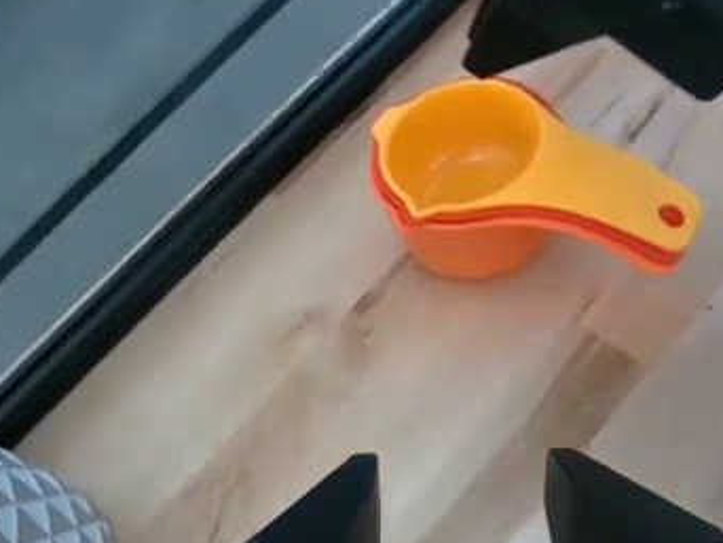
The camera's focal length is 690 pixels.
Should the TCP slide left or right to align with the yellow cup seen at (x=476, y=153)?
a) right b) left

a) right

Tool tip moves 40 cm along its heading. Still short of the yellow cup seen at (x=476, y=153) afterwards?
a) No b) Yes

a) No

